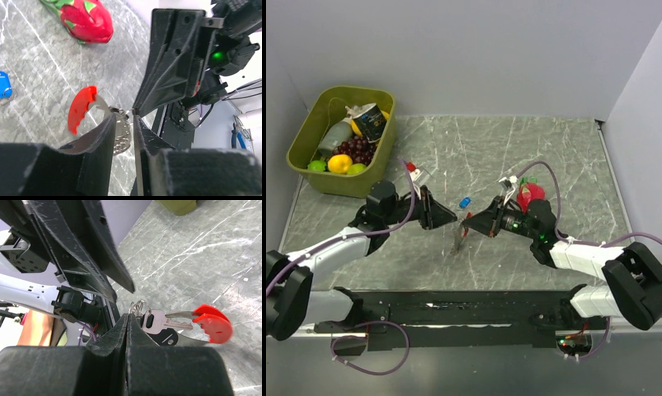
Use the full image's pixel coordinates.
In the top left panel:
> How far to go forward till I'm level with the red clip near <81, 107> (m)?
Approximately 0.050 meters.
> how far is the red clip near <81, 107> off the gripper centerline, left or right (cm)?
Left: 6.3 centimeters.
